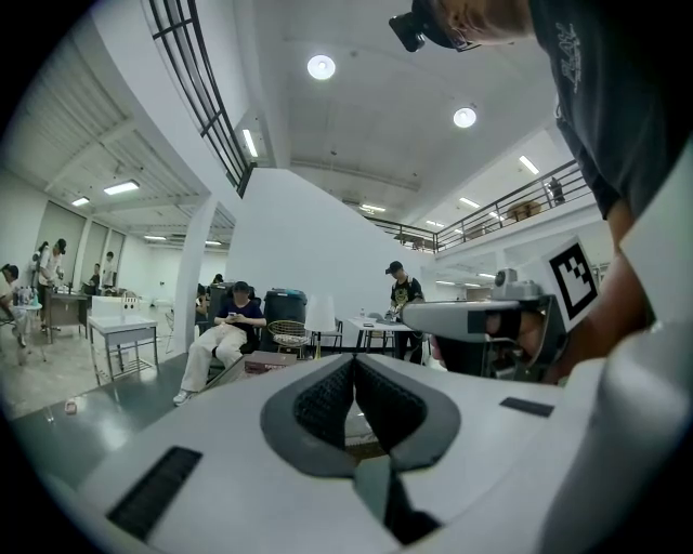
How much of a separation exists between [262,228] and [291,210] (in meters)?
0.68

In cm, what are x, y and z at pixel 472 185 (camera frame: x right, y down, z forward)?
(487.6, -358.2, 504.3)

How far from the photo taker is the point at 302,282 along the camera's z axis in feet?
9.67

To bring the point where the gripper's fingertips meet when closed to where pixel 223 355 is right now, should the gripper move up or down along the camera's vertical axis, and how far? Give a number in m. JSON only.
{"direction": "down", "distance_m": 0.611}

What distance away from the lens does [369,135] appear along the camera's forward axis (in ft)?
14.30

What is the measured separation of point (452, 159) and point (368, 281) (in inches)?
201.56

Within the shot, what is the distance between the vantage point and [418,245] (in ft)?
18.58

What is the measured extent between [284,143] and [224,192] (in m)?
3.64

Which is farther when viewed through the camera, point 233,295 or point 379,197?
point 379,197

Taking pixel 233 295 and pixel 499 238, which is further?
pixel 499 238

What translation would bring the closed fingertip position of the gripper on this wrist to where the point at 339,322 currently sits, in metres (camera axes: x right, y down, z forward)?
(-0.172, 0.774, 2.704)

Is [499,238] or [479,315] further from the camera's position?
[499,238]

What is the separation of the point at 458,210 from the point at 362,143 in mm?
5386

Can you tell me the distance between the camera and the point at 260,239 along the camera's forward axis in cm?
286.8

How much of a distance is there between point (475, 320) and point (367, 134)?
20.699ft

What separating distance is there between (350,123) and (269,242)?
4.52 m

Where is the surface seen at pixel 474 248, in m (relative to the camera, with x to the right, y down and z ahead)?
(3.359, -0.746, 3.703)

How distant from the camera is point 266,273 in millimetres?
2822

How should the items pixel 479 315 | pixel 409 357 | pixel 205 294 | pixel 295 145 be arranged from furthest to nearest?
pixel 295 145
pixel 205 294
pixel 409 357
pixel 479 315

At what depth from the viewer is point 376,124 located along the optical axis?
392.7 centimetres

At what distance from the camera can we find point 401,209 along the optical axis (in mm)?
7957

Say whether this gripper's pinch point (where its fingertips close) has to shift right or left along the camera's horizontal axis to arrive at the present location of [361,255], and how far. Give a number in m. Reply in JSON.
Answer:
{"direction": "right", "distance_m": 0.241}

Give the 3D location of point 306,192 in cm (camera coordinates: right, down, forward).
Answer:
(-87.9, -177.8, 316.7)

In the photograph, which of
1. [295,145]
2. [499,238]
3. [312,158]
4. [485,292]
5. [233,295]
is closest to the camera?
[233,295]

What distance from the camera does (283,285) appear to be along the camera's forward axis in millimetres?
2861

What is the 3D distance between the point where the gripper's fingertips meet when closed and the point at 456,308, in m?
0.09

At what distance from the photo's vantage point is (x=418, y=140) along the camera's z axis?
4193 millimetres
